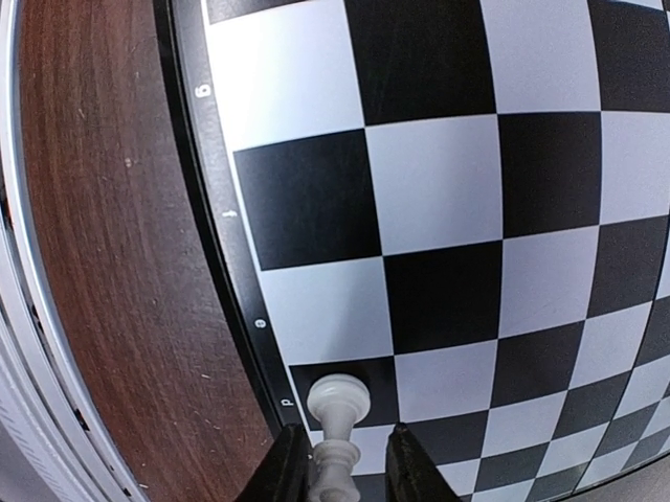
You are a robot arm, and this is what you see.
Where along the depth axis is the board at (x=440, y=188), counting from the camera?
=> 8.1cm.
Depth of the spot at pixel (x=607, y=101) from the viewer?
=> 6.9cm.
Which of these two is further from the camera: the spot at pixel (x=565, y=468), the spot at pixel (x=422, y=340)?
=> The spot at pixel (x=565, y=468).
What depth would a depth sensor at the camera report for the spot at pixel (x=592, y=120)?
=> 7.1cm.
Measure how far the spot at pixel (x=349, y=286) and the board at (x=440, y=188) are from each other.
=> 3.3cm.
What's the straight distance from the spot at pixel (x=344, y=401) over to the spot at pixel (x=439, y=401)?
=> 3.2cm.
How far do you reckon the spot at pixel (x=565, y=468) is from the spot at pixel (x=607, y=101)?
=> 15.9cm.
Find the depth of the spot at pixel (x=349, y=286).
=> 9.1cm.
